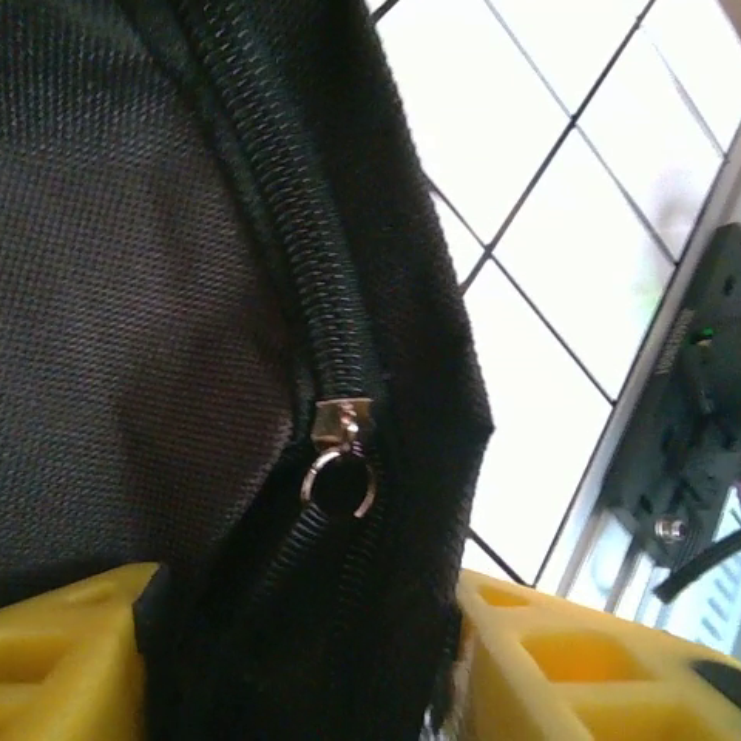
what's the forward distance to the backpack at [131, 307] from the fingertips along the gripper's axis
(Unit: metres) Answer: 0.024
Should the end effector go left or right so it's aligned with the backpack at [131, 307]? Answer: left
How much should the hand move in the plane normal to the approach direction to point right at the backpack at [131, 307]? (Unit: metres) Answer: left: 0.027, up: 0.038
